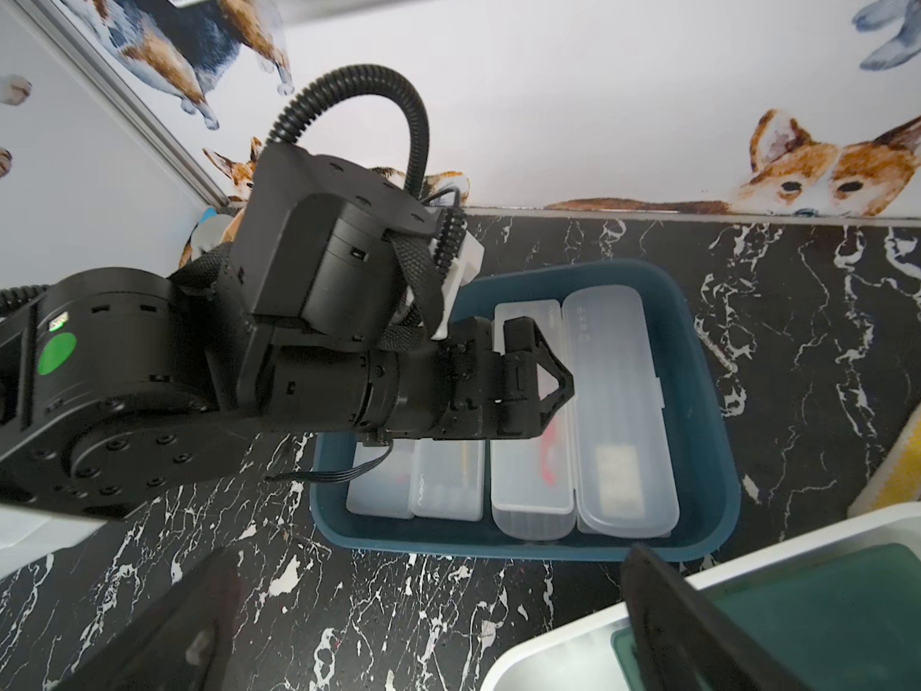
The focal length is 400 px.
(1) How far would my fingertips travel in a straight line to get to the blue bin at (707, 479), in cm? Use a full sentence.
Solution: Measured from the fingertips, the blue bin is 30.0 cm away.
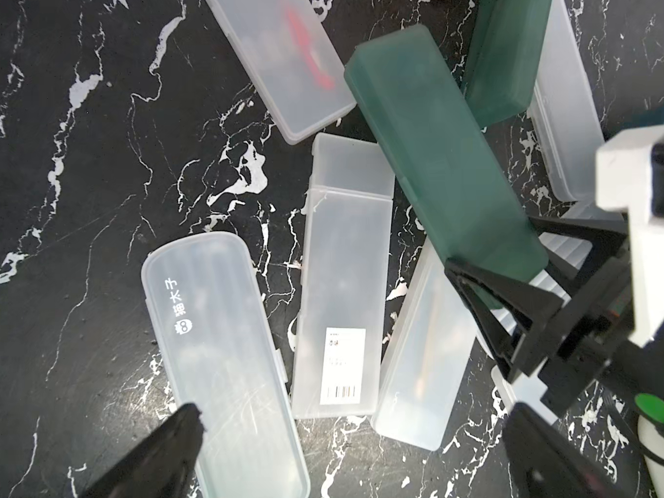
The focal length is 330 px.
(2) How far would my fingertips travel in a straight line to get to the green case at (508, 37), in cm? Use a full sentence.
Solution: Measured from the fingertips, the green case at (508, 37) is 30.6 cm away.
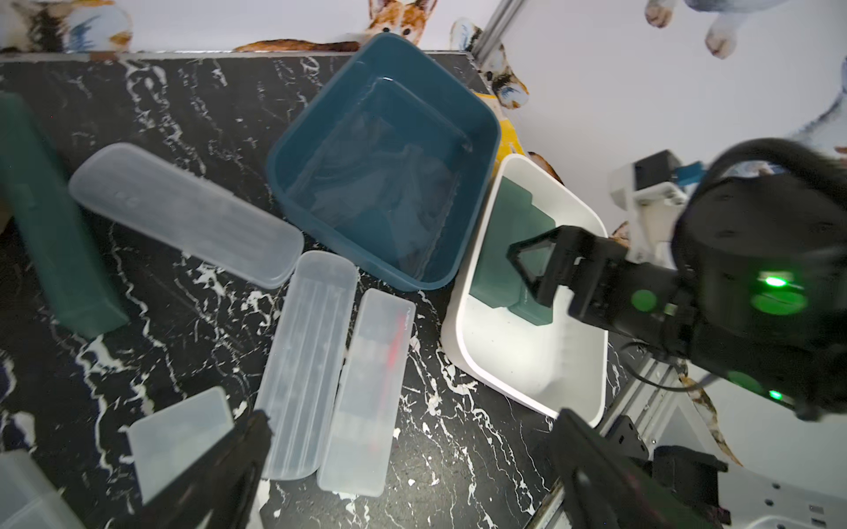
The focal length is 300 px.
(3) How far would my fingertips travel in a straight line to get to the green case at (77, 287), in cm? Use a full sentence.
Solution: Measured from the fingertips, the green case at (77, 287) is 28.7 cm away.
